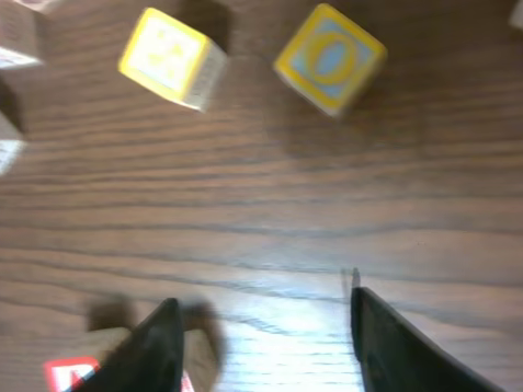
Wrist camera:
**Can you confirm the jaws are lined up with the yellow cube located at (331, 59) to within 0.05 meters?**
No

**What move do the gripper fingers need, in their own frame, to reach the block located at (172, 60)? No need to be exact. Answer in a sentence.**
Travel 0.04 meters to the left, 0.06 meters up and 0.08 meters forward.

